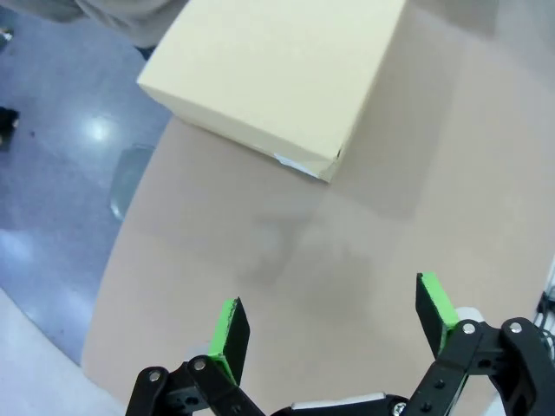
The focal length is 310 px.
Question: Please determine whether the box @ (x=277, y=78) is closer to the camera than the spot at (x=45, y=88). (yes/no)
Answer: yes

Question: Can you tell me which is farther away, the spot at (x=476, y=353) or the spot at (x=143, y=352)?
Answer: the spot at (x=143, y=352)

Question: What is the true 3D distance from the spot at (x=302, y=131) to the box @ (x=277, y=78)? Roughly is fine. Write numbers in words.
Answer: six centimetres

